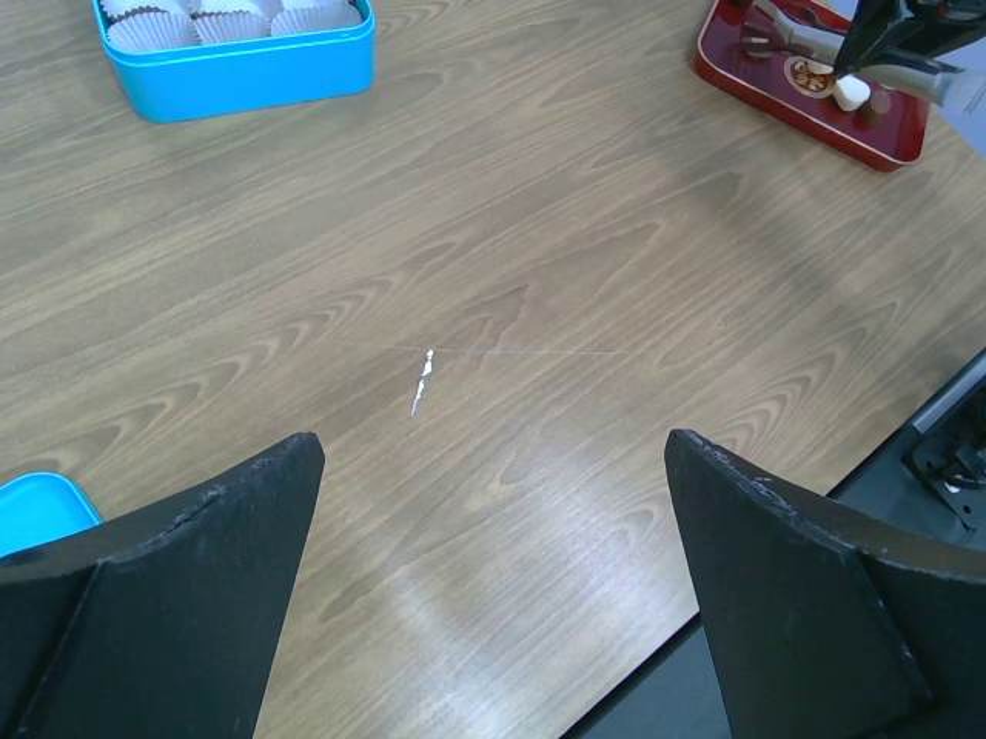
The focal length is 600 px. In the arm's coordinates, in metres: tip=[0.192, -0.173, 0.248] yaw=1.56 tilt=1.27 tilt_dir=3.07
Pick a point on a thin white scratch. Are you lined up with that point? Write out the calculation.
Thin white scratch: pixel (429, 354)
Going straight down, the gripper lands at: (424, 550)
Error right in the image: about -0.001 m
Error up in the image: about 0.131 m
Image right, in the arm's axes = (cos(yaw), sin(yaw)) = (cos(1.56), sin(1.56)) = (0.011, 1.000)
Image up, in the arm's axes = (-sin(yaw), cos(yaw)) = (-1.000, 0.011)
Move = error right * image right + error up * image up = -0.001 * (0.011, 1.000) + 0.131 * (-1.000, 0.011) = (-0.131, 0.000) m
New position = tip + move = (0.192, -0.173) + (-0.131, 0.000) = (0.061, -0.173) m
Length of the move = sqrt((-0.131)^2 + 0.000^2) = 0.131 m
Lined up (within 0.02 m)? 0.131 >= 0.02, so no
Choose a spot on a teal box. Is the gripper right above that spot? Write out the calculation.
Teal box: pixel (173, 85)
Going straight down, the gripper lands at: (424, 550)
Error right in the image: about -0.189 m
Error up in the image: about 0.306 m
Image right, in the arm's axes = (cos(yaw), sin(yaw)) = (cos(1.56), sin(1.56)) = (0.011, 1.000)
Image up, in the arm's axes = (-sin(yaw), cos(yaw)) = (-1.000, 0.011)
Move = error right * image right + error up * image up = -0.189 * (0.011, 1.000) + 0.306 * (-1.000, 0.011) = (-0.308, -0.186) m
New position = tip + move = (0.192, -0.173) + (-0.308, -0.186) = (-0.116, -0.359) m
Length of the move = sqrt((-0.308)^2 + (-0.186)^2) = 0.360 m
Lined up (within 0.02 m)? 0.360 >= 0.02, so no
